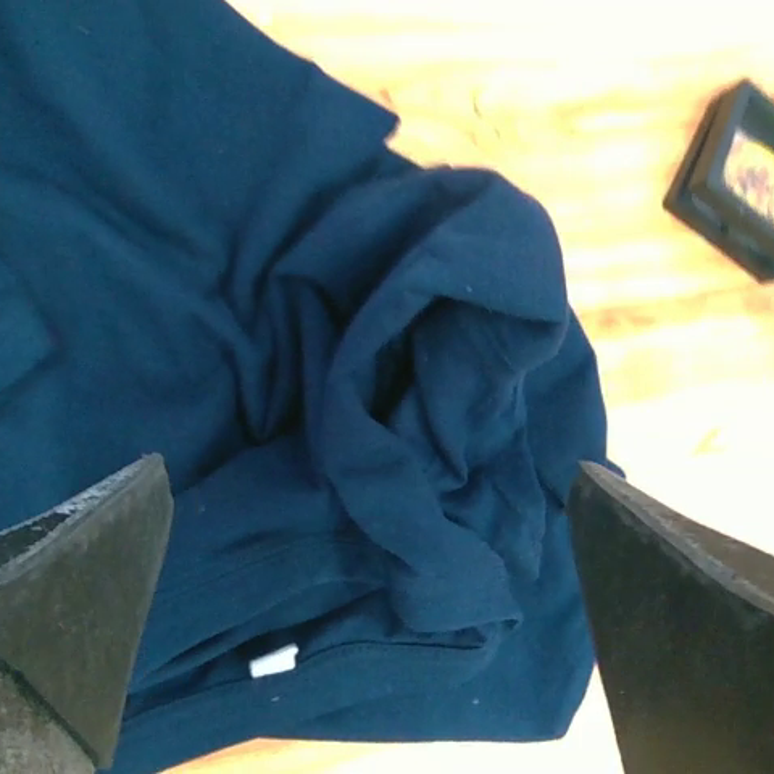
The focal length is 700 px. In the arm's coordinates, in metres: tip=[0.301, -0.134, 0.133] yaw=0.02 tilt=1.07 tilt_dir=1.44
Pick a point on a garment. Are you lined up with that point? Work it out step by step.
Garment: pixel (70, 249)
Where the gripper would land if it went straight down: (293, 485)
Error right in the image ≈ -0.078 m
Error up in the image ≈ 0.075 m
Image right, in the arm's axes = (cos(yaw), sin(yaw)) = (cos(0.02), sin(0.02)) = (1.000, 0.020)
Image up, in the arm's axes = (-sin(yaw), cos(yaw)) = (-0.020, 1.000)
Move = error right × image right + error up × image up = -0.078 × (1.000, 0.020) + 0.075 × (-0.020, 1.000) = (-0.080, 0.073) m
Goal = tip + move = (0.301, -0.134) + (-0.080, 0.073) = (0.221, -0.061) m
Distance to move = √((-0.080)² + 0.073²) = 0.108 m
Lined up (within 0.02 m)? 0.108 ≥ 0.02, so no
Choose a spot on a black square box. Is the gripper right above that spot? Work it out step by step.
Black square box: pixel (773, 249)
Where the gripper would land if it went straight down: (293, 485)
Error right in the image ≈ 0.220 m
Error up in the image ≈ 0.113 m
Image right, in the arm's axes = (cos(yaw), sin(yaw)) = (cos(0.02), sin(0.02)) = (1.000, 0.020)
Image up, in the arm's axes = (-sin(yaw), cos(yaw)) = (-0.020, 1.000)
Move = error right × image right + error up × image up = 0.220 × (1.000, 0.020) + 0.113 × (-0.020, 1.000) = (0.218, 0.117) m
Goal = tip + move = (0.301, -0.134) + (0.218, 0.117) = (0.519, -0.017) m
Distance to move = √(0.218² + 0.117²) = 0.247 m
Lined up (within 0.02 m)? 0.247 ≥ 0.02, so no
